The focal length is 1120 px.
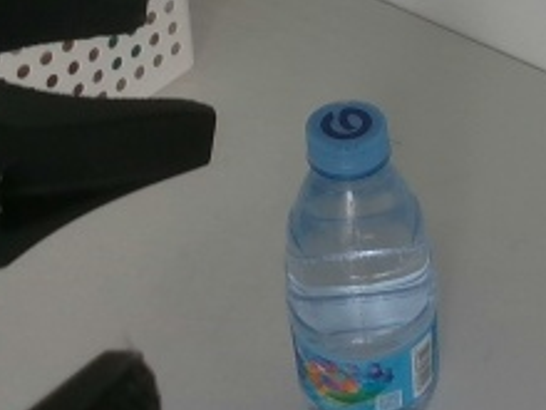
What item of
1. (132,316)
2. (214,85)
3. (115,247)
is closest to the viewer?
(132,316)

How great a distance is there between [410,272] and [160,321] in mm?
179

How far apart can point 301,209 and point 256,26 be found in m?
0.36

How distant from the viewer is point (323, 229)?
1.450 feet

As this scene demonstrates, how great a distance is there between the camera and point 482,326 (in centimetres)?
56.1

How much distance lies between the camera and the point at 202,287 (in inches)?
23.89

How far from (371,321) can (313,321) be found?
0.03 meters

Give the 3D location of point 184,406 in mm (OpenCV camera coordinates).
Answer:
(-40, 94, 550)

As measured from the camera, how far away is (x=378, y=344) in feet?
1.54

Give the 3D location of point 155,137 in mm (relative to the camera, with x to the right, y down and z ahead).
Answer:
(-34, -20, 335)

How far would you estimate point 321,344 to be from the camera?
0.48 metres

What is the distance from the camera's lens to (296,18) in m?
0.79

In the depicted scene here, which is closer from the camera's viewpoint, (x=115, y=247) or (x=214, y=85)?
(x=115, y=247)

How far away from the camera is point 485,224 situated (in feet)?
2.02

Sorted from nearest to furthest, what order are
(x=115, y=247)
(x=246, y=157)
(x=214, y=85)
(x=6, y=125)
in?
(x=6, y=125) < (x=115, y=247) < (x=246, y=157) < (x=214, y=85)

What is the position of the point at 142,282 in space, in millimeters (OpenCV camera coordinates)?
(-67, 40, 615)

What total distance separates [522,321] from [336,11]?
31.5cm

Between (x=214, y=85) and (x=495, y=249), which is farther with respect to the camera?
(x=214, y=85)

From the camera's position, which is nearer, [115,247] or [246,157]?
[115,247]

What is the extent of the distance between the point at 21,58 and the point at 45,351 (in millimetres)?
160

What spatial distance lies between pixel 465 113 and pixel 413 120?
33mm

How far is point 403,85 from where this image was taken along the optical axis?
28.23 inches

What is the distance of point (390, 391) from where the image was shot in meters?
0.49
